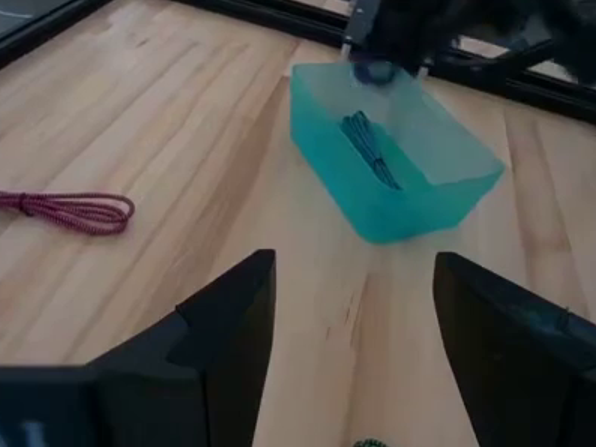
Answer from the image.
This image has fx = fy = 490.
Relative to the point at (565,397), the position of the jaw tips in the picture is higher.
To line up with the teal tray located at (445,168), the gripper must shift right.
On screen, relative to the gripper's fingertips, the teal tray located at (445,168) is higher.
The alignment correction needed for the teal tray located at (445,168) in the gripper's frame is 4.4 inches right and 3.2 inches down.
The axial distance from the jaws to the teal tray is 13.7 inches.
